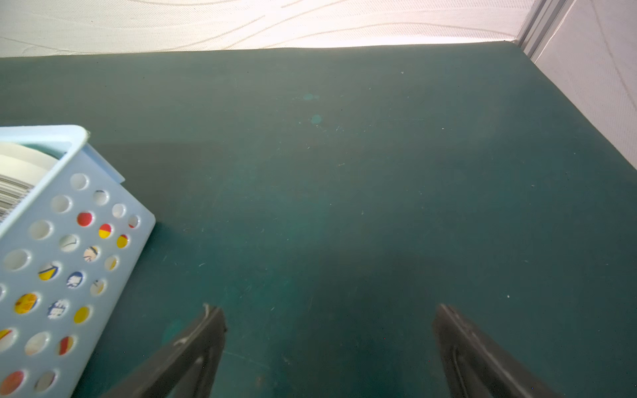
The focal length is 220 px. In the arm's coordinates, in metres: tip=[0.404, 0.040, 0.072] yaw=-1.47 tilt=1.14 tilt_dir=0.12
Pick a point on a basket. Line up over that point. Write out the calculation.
Basket: at (76, 230)
Where the gripper would land: (326, 343)
Error right in the picture ≈ -0.145 m
Error up in the picture ≈ 0.045 m
Picture right, in the arm's axes = (cos(yaw), sin(yaw)) = (cos(-1.47), sin(-1.47)) = (0.101, -0.995)
Picture up, in the arm's axes = (-sin(yaw), cos(yaw)) = (0.995, 0.101)
Move = error right · picture right + error up · picture up = -0.145 · (0.101, -0.995) + 0.045 · (0.995, 0.101) = (0.030, 0.149) m
New position = tip + move = (0.404, 0.040) + (0.030, 0.149) = (0.434, 0.189) m
Distance to move = √(0.030² + 0.149²) = 0.152 m
Lined up before the move (within 0.02 m)? 0.152 ≥ 0.02, so no
